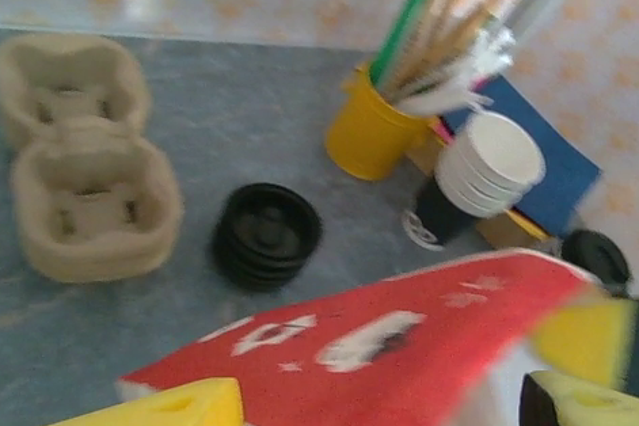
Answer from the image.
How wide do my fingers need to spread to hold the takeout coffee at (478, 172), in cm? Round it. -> Around 8 centimeters across.
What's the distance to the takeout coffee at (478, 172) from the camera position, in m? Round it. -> Maybe 0.51 meters.
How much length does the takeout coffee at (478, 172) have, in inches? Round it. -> 7 inches end to end.
